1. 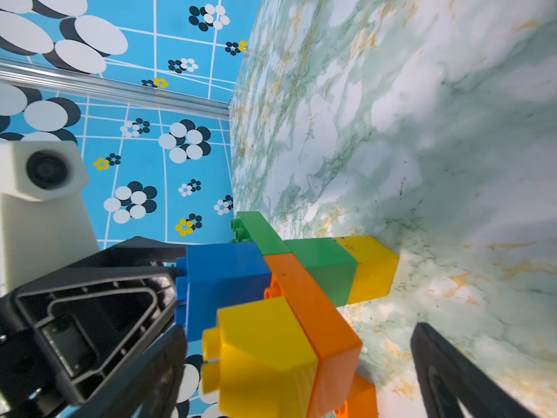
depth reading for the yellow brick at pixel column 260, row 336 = 83 millimeters.
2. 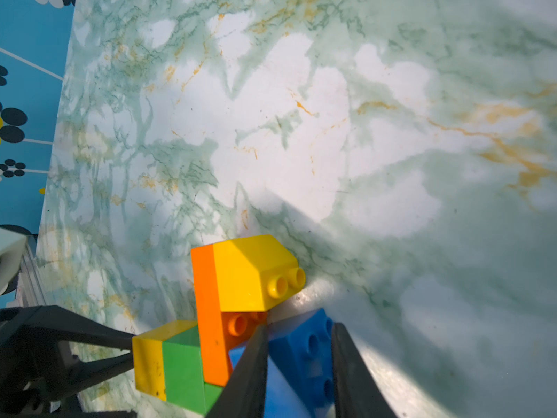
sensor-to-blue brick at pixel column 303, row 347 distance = 90 millimeters.
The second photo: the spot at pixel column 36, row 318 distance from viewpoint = 166 millimeters.
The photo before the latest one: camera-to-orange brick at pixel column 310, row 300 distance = 101 millimeters.
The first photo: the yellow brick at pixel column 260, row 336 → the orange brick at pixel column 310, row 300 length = 28 millimeters.
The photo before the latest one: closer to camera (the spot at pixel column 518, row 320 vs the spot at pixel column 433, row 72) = The spot at pixel column 518, row 320.
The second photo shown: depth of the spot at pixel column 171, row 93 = 195 millimeters.
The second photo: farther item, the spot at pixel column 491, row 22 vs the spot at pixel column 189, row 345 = The spot at pixel column 189, row 345.
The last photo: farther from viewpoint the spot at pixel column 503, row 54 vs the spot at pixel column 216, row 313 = The spot at pixel column 216, row 313.
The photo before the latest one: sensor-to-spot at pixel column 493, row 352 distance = 109 millimeters.
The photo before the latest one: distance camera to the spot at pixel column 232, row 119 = 671 millimeters.
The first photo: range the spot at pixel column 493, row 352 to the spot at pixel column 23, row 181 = 258 millimeters.
